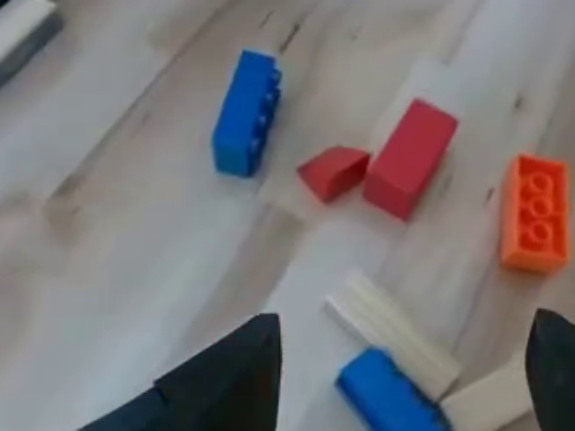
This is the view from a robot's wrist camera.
Along the tool's pointing axis, how far past the tip is the blue block near (248, 111) in cm? Round it. Tell me briefly.
Approximately 22 centimetres.
Along the tool's pointing axis, how far past the tip is the orange block near (535, 212) in cm? Round it. Tell me briefly.
Approximately 22 centimetres.
Along the tool's pointing axis, how far past the tip is the red block near (409, 155) in cm? Round it. Tell me briefly.
Approximately 22 centimetres.
what's the side-to-side gap from the fingers to the blue block near (248, 111)
In cm, please. Round it. Tell me briefly.
Roughly 7 centimetres left.
